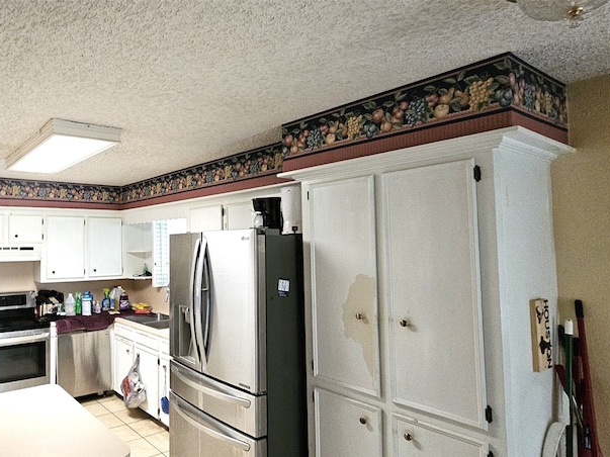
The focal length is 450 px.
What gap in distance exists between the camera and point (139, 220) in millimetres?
4849

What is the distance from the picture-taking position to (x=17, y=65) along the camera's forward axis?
172 centimetres

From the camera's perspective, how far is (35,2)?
4.24 ft

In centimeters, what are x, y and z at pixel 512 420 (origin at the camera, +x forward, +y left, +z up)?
(175, -81, -75)

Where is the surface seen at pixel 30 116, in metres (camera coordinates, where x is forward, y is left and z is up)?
(2.36, 1.46, 0.60)

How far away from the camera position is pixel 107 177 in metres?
4.52

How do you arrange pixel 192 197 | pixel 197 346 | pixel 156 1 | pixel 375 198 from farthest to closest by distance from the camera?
pixel 192 197 > pixel 197 346 > pixel 375 198 > pixel 156 1

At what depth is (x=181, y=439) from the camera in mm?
2867

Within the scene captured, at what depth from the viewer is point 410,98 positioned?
6.83 feet

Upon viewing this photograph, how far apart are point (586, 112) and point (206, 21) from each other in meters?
1.76

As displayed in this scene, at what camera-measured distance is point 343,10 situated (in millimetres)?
1387

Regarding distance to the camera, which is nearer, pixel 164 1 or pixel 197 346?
pixel 164 1

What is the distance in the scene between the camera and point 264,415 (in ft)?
7.73

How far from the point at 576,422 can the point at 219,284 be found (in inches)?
75.0

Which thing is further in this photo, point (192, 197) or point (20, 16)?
point (192, 197)

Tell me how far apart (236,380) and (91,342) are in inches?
114

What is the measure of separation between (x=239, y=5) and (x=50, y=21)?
0.61 m

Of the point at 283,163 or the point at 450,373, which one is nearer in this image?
the point at 450,373

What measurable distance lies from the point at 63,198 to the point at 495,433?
15.4 ft

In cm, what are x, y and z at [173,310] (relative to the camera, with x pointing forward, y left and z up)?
(291, 86, -54)

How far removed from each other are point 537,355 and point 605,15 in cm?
132

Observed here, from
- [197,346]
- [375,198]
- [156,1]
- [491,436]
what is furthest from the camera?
[197,346]

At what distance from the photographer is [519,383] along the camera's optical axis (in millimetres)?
1810
